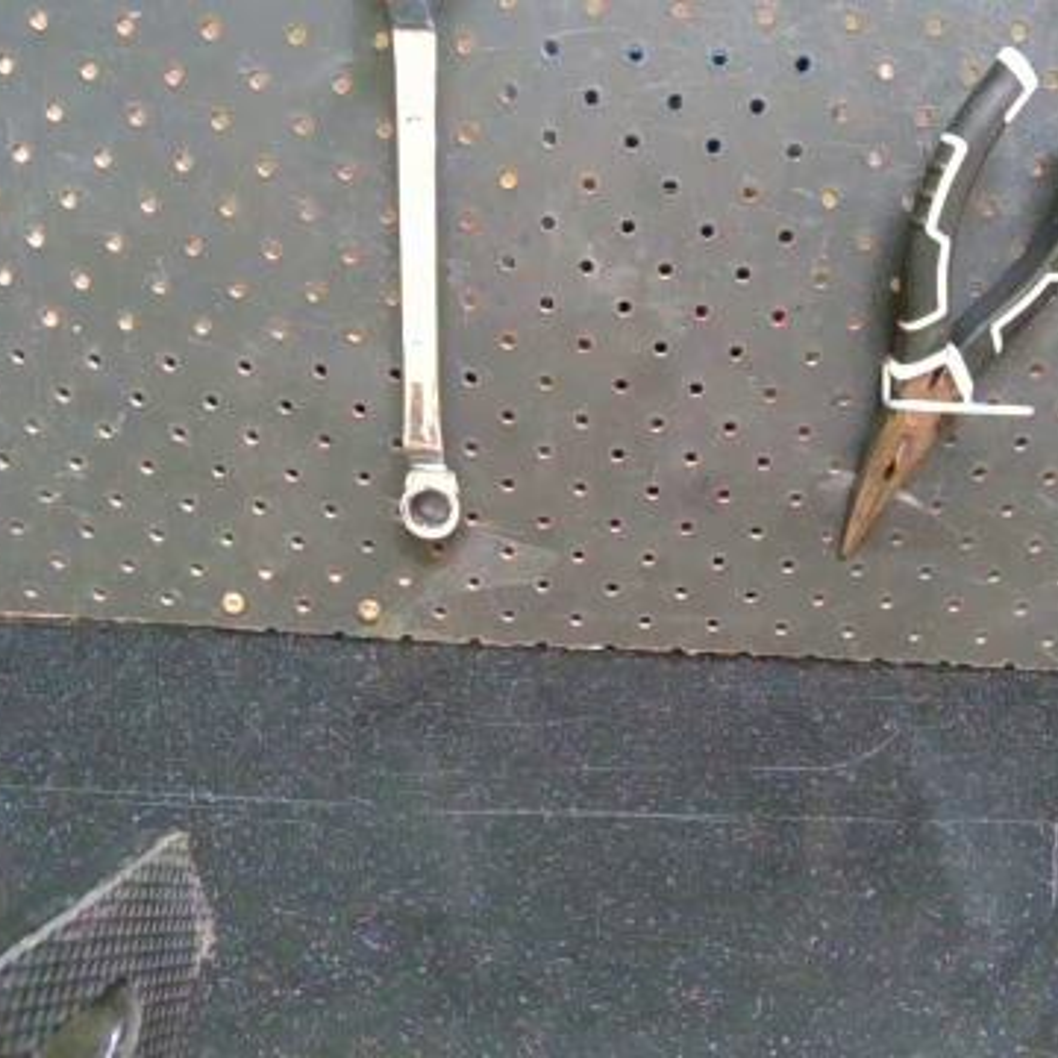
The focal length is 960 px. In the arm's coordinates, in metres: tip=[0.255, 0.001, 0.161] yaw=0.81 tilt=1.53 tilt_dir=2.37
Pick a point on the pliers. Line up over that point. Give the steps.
Pliers: at (924, 286)
Where the gripper would land: below the image
Gap right in the image ≈ 0.077 m
Gap up in the image ≈ 0.241 m
Image right, in the arm's axes = (cos(yaw), sin(yaw)) = (cos(0.81), sin(0.81)) = (0.689, 0.724)
Image up, in the arm's axes = (-sin(yaw), cos(yaw)) = (-0.724, 0.689)
Move = gap right × image right + gap up × image up = 0.077 × (0.689, 0.724) + 0.241 × (-0.724, 0.689) = (-0.121, 0.222) m
Goal = tip + move = (0.255, 0.001) + (-0.121, 0.222) = (0.134, 0.223) m
Length of the move = √((-0.121)² + 0.222²) = 0.253 m
Lined up before the move (within 0.02 m)? 0.253 ≥ 0.02, so no
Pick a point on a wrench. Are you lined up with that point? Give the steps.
Wrench: at (418, 280)
Where the gripper would land: below the image
Gap right in the image ≈ -0.087 m
Gap up in the image ≈ 0.241 m
Image right, in the arm's axes = (cos(yaw), sin(yaw)) = (cos(0.81), sin(0.81)) = (0.689, 0.724)
Image up, in the arm's axes = (-sin(yaw), cos(yaw)) = (-0.724, 0.689)
Move = gap right × image right + gap up × image up = -0.087 × (0.689, 0.724) + 0.241 × (-0.724, 0.689) = (-0.234, 0.103) m
Goal = tip + move = (0.255, 0.001) + (-0.234, 0.103) = (0.021, 0.104) m
Length of the move = √((-0.234)² + 0.103²) = 0.256 m
Lined up (within 0.02 m)? 0.256 ≥ 0.02, so no
